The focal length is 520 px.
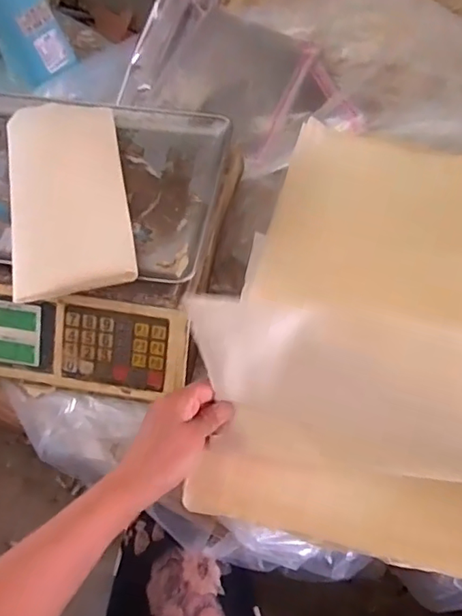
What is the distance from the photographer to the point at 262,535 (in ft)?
1.51

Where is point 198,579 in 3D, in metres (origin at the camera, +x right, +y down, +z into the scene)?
(-0.029, 0.266, 0.499)

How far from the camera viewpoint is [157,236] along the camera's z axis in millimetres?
544

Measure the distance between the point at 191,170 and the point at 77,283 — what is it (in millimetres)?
187

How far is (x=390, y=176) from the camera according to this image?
2.093 feet

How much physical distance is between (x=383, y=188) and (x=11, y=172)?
0.42 meters

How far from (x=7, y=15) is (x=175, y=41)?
0.23m

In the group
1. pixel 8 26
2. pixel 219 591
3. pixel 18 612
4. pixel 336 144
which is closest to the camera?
pixel 18 612

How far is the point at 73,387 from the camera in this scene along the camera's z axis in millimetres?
553

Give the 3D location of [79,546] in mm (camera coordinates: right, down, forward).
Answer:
(-108, 175, 385)

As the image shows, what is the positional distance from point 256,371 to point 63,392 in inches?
9.58

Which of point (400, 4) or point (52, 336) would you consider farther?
point (400, 4)

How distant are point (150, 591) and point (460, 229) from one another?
1.689ft

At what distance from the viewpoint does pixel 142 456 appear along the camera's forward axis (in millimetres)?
417

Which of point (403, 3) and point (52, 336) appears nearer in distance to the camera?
point (52, 336)

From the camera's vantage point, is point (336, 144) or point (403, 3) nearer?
point (336, 144)

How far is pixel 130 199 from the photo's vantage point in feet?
1.86

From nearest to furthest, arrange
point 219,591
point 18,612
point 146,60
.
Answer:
point 18,612
point 219,591
point 146,60

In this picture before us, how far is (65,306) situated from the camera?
0.54 metres

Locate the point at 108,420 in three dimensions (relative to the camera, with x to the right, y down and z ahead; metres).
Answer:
(-0.119, 0.115, 0.532)

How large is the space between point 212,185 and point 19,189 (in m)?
0.20

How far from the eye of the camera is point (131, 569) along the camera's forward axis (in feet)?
1.69

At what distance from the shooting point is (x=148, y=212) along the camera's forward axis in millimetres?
559
